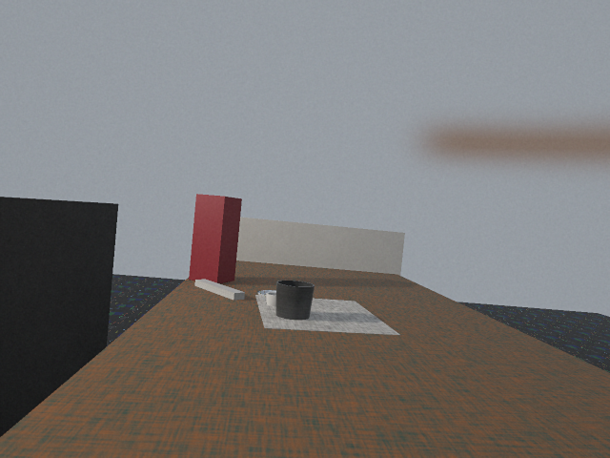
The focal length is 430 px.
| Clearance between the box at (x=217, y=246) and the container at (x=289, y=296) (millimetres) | 256 |
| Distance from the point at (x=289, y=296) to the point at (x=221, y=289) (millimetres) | 198 |
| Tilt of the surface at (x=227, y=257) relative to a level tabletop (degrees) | 90 |
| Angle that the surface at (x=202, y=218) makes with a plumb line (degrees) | 0 |
